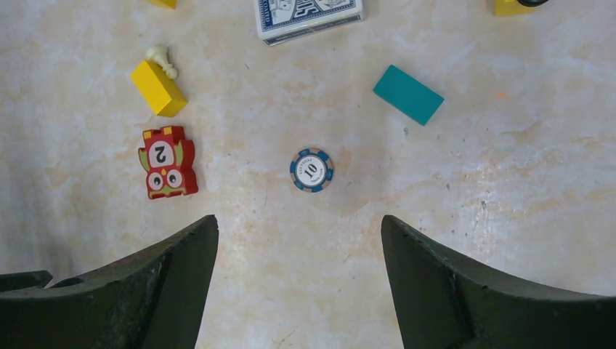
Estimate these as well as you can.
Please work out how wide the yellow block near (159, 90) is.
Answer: 3.0 centimeters
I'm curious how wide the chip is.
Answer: 3.8 centimeters
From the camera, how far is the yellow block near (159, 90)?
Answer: 29.6 centimeters
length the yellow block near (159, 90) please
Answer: 5.6 centimeters
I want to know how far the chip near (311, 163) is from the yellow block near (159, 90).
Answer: 16.0 centimeters
